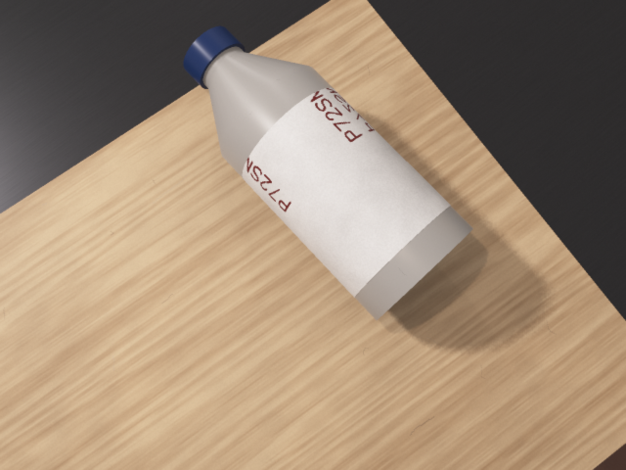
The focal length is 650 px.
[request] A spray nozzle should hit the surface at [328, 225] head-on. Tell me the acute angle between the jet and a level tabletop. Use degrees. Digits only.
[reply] 48
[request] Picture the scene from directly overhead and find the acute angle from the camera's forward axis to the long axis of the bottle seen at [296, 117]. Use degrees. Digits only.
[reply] 42
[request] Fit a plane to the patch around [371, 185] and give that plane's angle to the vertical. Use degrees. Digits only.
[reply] 84
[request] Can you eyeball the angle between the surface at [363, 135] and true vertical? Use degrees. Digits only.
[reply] 52
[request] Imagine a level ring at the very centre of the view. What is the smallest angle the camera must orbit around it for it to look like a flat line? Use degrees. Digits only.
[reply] 78
